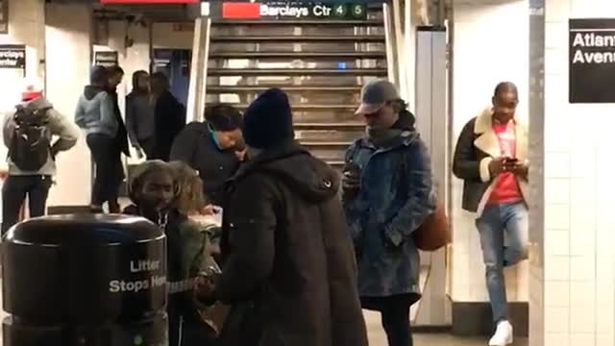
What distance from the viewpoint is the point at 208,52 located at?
43.9ft

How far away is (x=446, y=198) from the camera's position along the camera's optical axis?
8.15 metres

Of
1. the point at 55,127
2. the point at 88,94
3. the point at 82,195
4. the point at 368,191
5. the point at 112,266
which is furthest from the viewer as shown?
the point at 82,195

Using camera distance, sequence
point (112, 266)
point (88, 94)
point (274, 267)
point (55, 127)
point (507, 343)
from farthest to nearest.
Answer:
point (88, 94), point (55, 127), point (507, 343), point (274, 267), point (112, 266)

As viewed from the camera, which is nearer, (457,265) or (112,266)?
(112,266)

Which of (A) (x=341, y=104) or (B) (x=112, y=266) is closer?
(B) (x=112, y=266)

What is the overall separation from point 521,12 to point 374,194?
2.67 m

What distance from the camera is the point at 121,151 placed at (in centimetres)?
1295

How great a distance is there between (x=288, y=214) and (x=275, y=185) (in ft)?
0.34

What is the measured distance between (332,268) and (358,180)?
1.91 m

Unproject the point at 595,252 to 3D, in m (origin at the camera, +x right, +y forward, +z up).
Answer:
(1.41, 5.78, -0.39)

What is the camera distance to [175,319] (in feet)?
12.8

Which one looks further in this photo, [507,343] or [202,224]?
[507,343]

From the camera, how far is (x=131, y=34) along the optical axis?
67.3 feet

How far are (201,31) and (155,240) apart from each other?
37.8 feet

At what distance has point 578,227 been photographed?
579cm

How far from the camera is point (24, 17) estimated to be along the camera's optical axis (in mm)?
12648

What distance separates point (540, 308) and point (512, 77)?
2.40 metres

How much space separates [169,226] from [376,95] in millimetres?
1921

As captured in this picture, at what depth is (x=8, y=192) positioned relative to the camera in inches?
379

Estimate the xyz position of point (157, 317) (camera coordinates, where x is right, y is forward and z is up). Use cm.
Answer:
(-27, 210, -26)

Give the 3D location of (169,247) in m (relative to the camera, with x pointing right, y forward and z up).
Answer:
(-0.46, 3.92, -0.25)

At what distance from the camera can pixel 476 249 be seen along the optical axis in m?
7.85
